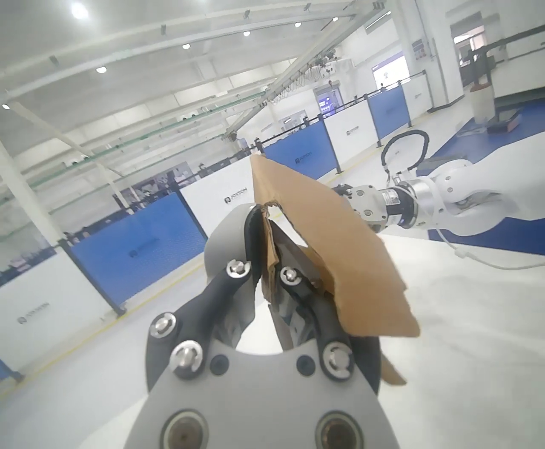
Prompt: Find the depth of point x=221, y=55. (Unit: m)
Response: Close to 4.825 m.

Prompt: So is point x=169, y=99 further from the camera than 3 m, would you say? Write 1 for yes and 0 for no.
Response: 1

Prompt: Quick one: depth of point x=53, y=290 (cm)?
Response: Somewhere near 235.8 cm.

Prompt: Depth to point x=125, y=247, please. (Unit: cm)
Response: It's roughly 268.9 cm from the lens.

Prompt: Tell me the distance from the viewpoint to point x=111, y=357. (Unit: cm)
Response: It's 193.5 cm away.

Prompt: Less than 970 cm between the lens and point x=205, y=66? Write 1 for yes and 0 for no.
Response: 1

